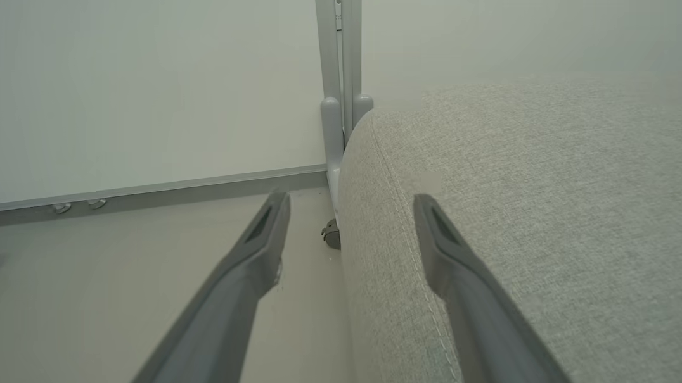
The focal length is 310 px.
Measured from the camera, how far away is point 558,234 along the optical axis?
170 millimetres

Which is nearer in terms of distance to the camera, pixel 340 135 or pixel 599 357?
pixel 599 357

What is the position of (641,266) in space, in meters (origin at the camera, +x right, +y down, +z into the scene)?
(0.144, 0.036, 0.146)

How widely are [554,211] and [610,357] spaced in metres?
0.081

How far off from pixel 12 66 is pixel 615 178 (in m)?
0.837

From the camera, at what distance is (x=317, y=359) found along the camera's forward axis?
466 mm

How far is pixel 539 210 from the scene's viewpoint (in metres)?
0.184

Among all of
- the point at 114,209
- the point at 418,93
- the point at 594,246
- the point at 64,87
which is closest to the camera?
the point at 594,246

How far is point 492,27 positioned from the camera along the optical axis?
1.895 feet

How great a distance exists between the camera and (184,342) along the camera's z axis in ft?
0.200

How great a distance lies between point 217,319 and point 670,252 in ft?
0.670

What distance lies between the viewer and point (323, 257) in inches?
23.87

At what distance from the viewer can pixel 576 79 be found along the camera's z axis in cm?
31.9

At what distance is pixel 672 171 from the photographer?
0.187 meters

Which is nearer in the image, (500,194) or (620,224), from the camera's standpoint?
(620,224)

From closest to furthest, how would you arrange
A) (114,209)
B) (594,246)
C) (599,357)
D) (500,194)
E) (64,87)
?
(599,357) → (594,246) → (500,194) → (64,87) → (114,209)

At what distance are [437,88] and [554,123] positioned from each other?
0.454 ft

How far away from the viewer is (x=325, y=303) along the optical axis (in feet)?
1.741

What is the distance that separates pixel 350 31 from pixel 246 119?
26.8 cm

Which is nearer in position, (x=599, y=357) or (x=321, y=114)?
(x=599, y=357)

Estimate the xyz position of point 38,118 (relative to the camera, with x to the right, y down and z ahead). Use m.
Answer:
(-0.582, -0.139, 0.563)

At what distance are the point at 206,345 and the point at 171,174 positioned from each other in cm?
71.6

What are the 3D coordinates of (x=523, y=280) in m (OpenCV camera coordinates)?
(0.092, 0.045, 0.159)
